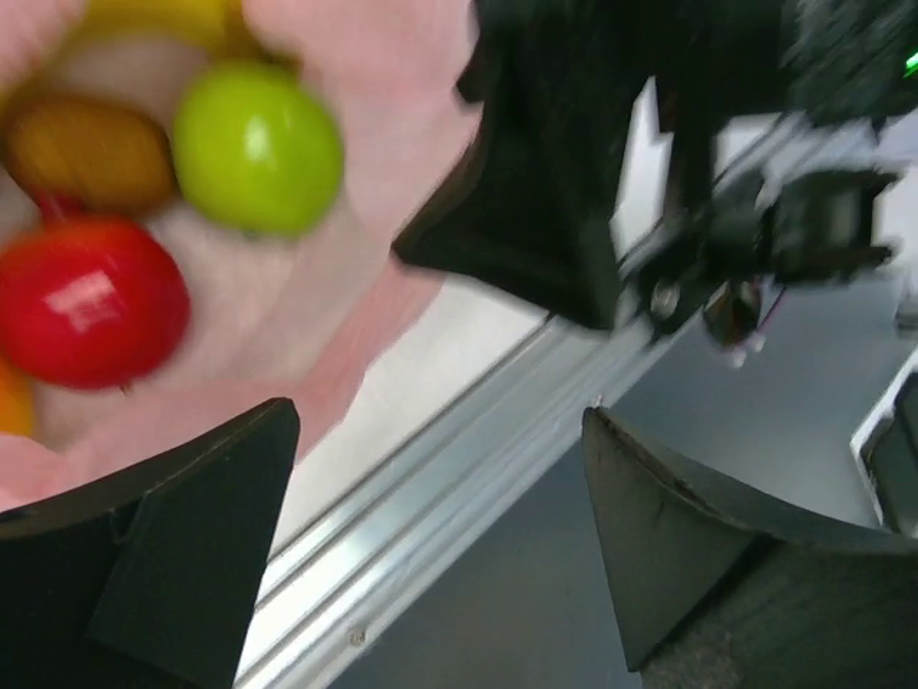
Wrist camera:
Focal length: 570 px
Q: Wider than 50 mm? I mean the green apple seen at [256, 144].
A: Yes.
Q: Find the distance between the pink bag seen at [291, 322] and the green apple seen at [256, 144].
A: 113 mm.
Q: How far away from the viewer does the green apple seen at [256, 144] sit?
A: 245 mm.
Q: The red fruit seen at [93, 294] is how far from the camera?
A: 227 mm.
